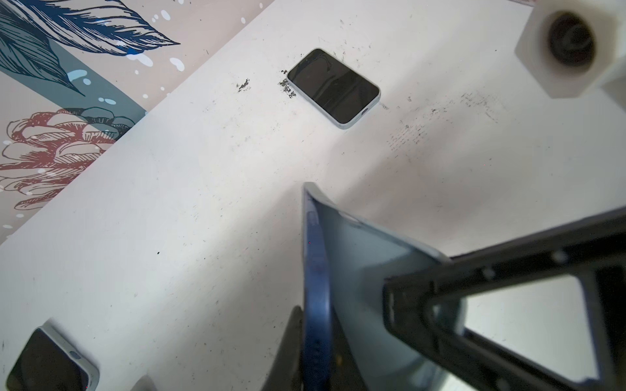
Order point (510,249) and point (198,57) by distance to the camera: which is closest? point (510,249)
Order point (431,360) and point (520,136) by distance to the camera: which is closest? point (431,360)
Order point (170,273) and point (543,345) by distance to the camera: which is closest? point (543,345)
